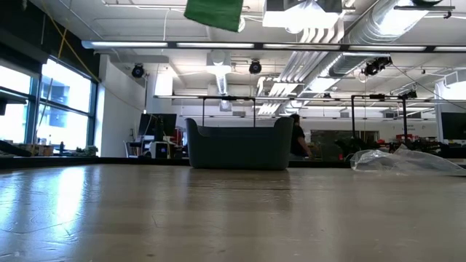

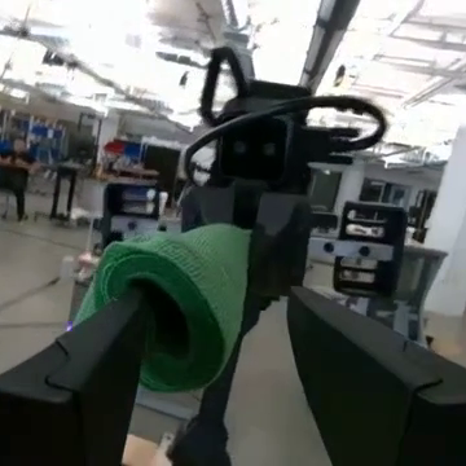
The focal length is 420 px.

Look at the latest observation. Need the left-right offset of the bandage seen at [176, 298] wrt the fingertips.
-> Left by 11 millimetres
